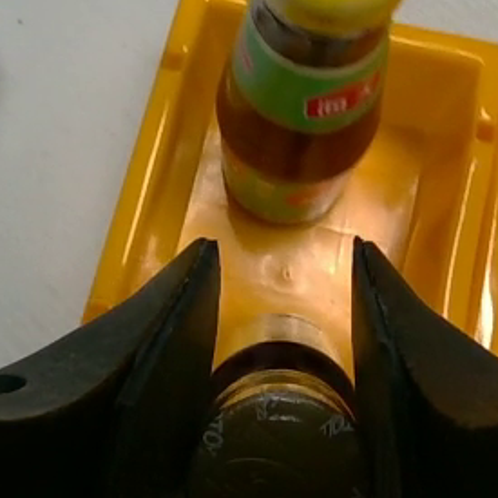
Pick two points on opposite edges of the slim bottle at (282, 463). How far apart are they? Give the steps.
Real size ≈ 2.4 cm
Edge pixels: (191, 463), (364, 463)
Size in the image = 364 - 191 = 173 px
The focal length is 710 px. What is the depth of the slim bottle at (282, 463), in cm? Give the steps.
Depth = focal length × real size / size in the image = 710 × 2.4 / 173 = 9.8 cm
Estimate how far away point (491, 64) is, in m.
0.253
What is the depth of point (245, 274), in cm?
30.3
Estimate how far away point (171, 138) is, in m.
0.246
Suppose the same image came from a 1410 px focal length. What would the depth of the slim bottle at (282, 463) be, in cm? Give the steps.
Depth = focal length × real size / size in the image = 1410 × 2.4 / 173 = 19.6 cm
